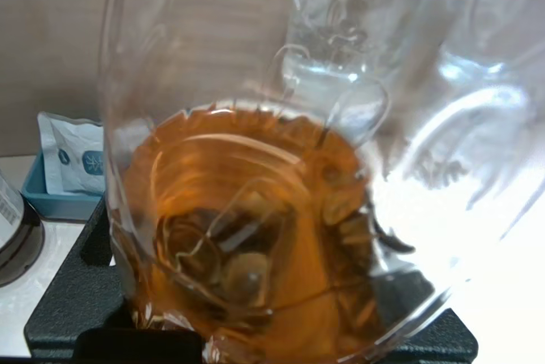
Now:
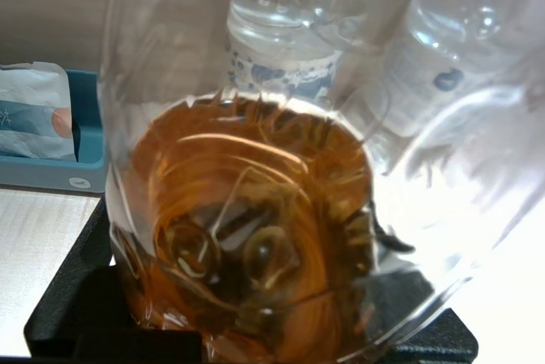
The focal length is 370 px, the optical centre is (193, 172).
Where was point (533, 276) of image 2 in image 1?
out of view
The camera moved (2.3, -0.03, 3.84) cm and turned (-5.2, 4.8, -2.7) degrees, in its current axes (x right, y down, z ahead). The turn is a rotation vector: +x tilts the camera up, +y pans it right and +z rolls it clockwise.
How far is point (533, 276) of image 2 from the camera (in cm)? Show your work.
In image 1: out of view, so can't triangulate
Estimated depth ≈ 21.0 cm
